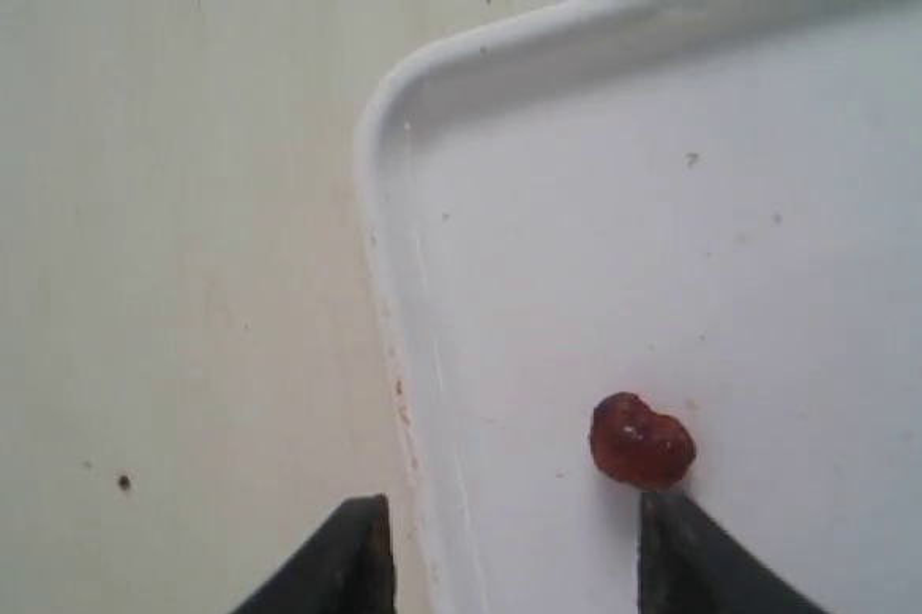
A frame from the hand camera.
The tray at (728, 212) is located 10.1cm from the end effector's fingertips.
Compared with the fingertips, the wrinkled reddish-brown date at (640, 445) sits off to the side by 2.9cm right.
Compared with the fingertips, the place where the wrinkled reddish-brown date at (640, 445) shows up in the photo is higher.
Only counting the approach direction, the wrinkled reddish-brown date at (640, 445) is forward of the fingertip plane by 5.5cm.
